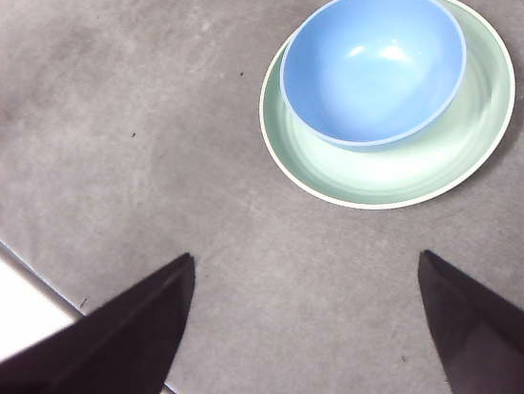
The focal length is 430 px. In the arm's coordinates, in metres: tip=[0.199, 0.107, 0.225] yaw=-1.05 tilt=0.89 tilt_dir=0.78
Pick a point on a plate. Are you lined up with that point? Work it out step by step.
Plate: at (375, 177)
Spot straight below the gripper: (396, 337)
Gap right in the image ≈ -0.005 m
Gap up in the image ≈ 0.117 m
Image right, in the arm's axes = (cos(yaw), sin(yaw)) = (cos(-1.05), sin(-1.05)) = (0.498, -0.867)
Image up, in the arm's axes = (-sin(yaw), cos(yaw)) = (0.867, 0.498)
Move = gap right · image right + gap up · image up = -0.005 · (0.498, -0.867) + 0.117 · (0.867, 0.498) = (0.099, 0.063) m
Goal = tip + move = (0.199, 0.107) + (0.099, 0.063) = (0.298, 0.170) m
Distance to move = √(0.099² + 0.063²) = 0.117 m
Lined up (within 0.02 m)? 0.117 ≥ 0.02, so no
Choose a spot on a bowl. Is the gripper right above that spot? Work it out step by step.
Bowl: at (374, 65)
Spot straight below the gripper: (396, 337)
Gap right in the image ≈ 0.002 m
Gap up in the image ≈ 0.225 m
Image right, in the arm's axes = (cos(yaw), sin(yaw)) = (cos(-1.05), sin(-1.05)) = (0.498, -0.867)
Image up, in the arm's axes = (-sin(yaw), cos(yaw)) = (0.867, 0.498)
Move = gap right · image right + gap up · image up = 0.002 · (0.498, -0.867) + 0.225 · (0.867, 0.498) = (0.196, 0.110) m
Goal = tip + move = (0.199, 0.107) + (0.196, 0.110) = (0.395, 0.217) m
Distance to move = √(0.196² + 0.110²) = 0.225 m
Lined up (within 0.02 m)? 0.225 ≥ 0.02, so no
